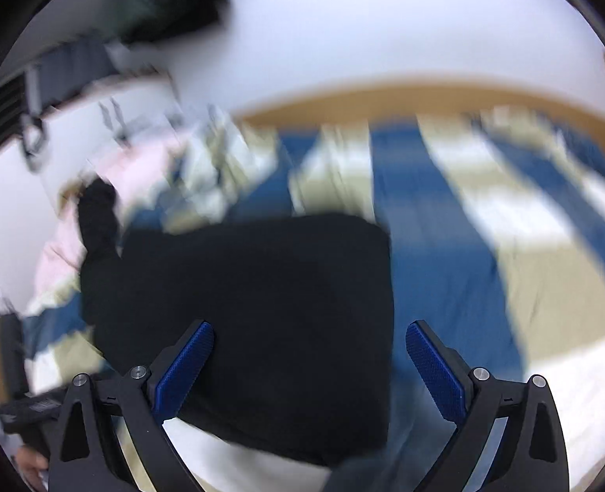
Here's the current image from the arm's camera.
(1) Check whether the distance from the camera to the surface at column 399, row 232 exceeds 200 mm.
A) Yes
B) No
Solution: A)
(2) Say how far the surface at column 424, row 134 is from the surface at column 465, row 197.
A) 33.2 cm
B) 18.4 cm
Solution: A)
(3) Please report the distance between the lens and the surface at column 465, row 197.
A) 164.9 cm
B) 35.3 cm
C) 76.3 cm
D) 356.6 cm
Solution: B)
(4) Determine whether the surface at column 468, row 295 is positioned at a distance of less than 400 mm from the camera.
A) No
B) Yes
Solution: B)
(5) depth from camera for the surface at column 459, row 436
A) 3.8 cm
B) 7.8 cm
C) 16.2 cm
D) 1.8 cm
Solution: A)
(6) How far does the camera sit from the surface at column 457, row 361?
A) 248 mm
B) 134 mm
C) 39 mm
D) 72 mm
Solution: D)
